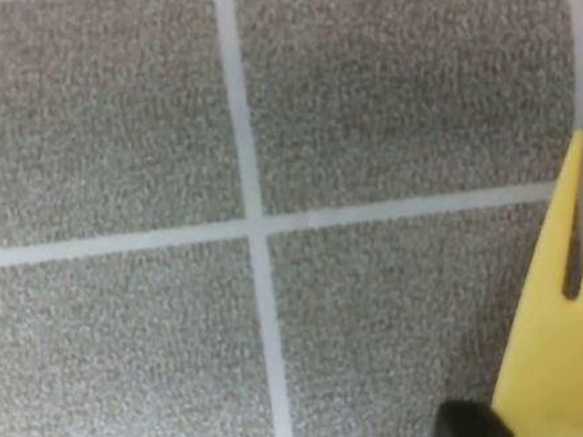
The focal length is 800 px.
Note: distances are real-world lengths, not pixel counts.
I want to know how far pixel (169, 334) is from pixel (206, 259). It's about 14 mm.
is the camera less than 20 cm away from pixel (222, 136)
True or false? True
